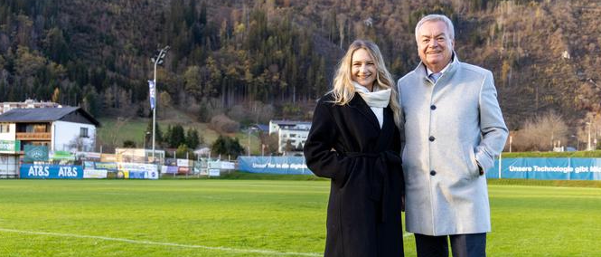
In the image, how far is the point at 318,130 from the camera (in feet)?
13.8

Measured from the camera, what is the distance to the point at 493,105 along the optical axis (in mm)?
4132

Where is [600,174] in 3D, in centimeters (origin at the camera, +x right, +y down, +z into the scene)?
(1774, 270, 4107)

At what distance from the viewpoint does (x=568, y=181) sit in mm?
42608

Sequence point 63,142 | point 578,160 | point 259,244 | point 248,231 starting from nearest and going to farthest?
point 259,244, point 248,231, point 578,160, point 63,142

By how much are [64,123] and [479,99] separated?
247 feet

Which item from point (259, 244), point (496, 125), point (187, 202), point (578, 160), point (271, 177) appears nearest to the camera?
point (496, 125)

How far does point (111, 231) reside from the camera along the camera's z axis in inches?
387

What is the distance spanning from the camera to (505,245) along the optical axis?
8735 mm

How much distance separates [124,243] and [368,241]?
4970 mm

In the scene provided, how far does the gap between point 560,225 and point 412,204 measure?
28.6 ft

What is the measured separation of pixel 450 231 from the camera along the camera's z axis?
4.14m

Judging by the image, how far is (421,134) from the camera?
4175 mm

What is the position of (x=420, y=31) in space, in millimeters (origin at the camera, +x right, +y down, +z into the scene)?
(734, -593, 4244)

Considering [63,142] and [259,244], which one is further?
[63,142]

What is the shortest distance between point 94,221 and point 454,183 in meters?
8.54

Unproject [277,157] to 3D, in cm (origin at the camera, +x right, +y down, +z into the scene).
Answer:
(-183, 238, 5643)

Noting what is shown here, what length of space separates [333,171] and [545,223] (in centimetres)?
925

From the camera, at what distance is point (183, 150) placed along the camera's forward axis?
7397cm

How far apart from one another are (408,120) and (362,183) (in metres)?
0.49

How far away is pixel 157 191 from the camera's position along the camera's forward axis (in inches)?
964

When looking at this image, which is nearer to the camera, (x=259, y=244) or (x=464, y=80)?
(x=464, y=80)

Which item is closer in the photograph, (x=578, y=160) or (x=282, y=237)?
(x=282, y=237)
